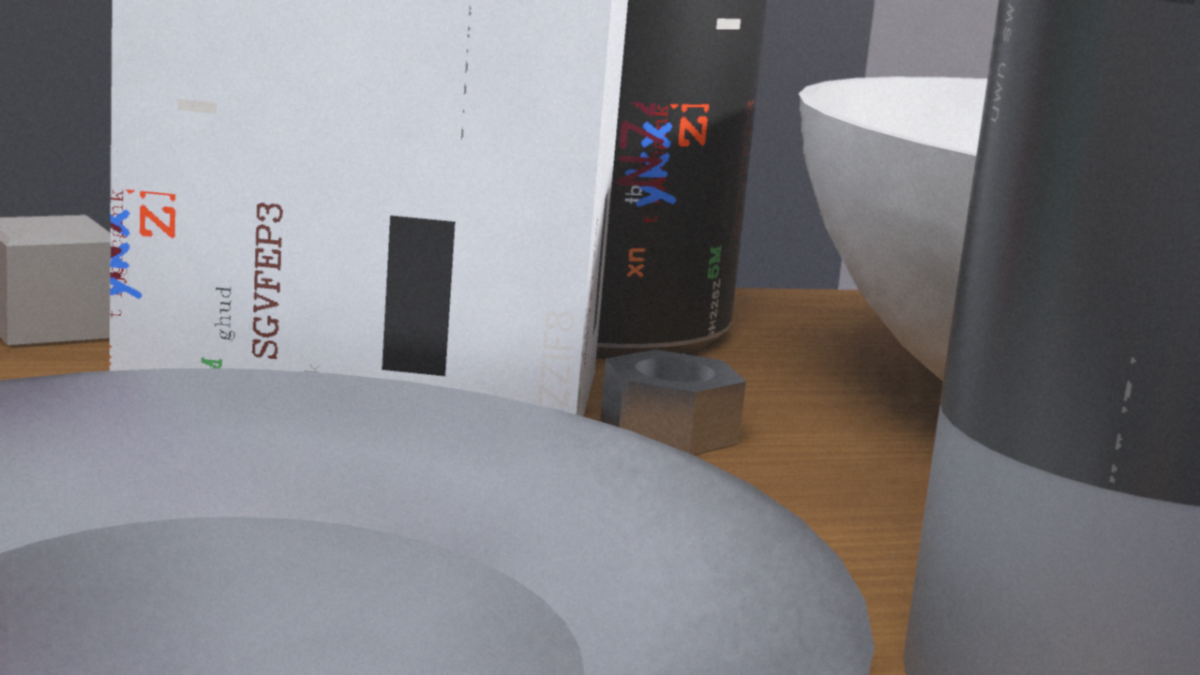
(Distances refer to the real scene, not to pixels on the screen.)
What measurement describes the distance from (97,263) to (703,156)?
0.14m

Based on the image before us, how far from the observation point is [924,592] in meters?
0.23

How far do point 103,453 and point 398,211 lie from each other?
7.0cm

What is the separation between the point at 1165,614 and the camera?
0.20m

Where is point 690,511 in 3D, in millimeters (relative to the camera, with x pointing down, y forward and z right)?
(27, 254, 14)

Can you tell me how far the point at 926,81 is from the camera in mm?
421

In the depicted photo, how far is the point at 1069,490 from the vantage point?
20.7 centimetres

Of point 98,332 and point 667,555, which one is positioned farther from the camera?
point 98,332

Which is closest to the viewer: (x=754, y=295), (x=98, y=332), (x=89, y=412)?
(x=89, y=412)

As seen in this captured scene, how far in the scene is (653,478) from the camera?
265 millimetres

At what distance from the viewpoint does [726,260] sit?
0.40 m

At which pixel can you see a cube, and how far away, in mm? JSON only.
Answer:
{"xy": [53, 281], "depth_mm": 355}

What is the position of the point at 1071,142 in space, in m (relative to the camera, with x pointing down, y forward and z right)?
(-0.024, 0.200, 0.058)

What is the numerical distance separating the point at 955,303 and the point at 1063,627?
0.154 ft

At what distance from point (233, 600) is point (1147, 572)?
125mm

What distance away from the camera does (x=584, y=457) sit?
0.897 ft

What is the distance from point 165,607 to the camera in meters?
0.23
